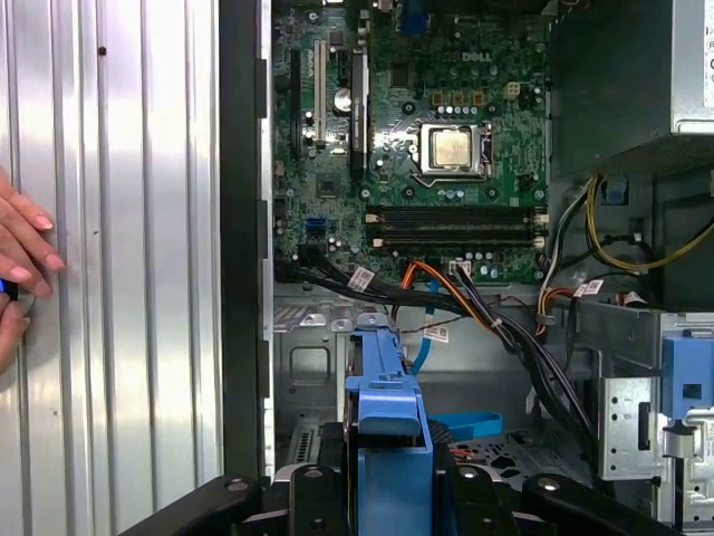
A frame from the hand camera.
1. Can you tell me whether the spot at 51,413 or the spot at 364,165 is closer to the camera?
spot at 364,165
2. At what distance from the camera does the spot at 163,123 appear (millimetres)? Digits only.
406
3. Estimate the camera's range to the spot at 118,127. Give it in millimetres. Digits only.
405
